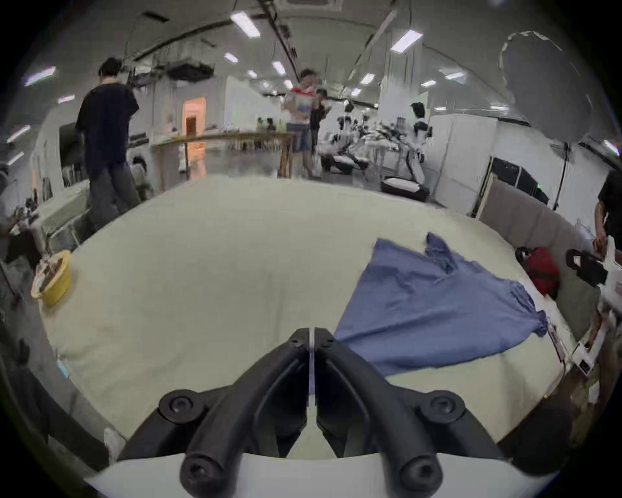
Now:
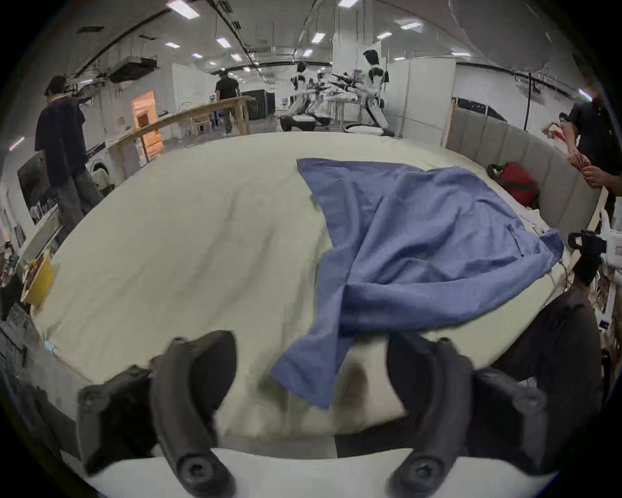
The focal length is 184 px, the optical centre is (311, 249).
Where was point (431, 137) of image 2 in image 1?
[465, 199]
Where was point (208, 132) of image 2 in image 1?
[251, 152]
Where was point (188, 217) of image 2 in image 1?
[232, 304]
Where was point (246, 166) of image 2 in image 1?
[292, 239]
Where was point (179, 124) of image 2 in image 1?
[225, 140]
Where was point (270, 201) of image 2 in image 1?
[318, 310]
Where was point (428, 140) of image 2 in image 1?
[463, 204]
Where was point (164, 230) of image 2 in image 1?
[206, 312]
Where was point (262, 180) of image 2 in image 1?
[308, 270]
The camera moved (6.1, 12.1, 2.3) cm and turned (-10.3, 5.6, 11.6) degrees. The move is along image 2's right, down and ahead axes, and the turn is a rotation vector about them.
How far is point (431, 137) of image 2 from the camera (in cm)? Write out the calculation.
In image 1: (465, 199)
Lens distortion: too large to triangulate
Estimated depth ~ 213.3 cm
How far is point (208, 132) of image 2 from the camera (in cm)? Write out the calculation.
In image 1: (251, 152)
Lens distortion: too large to triangulate
Estimated depth ~ 473.7 cm
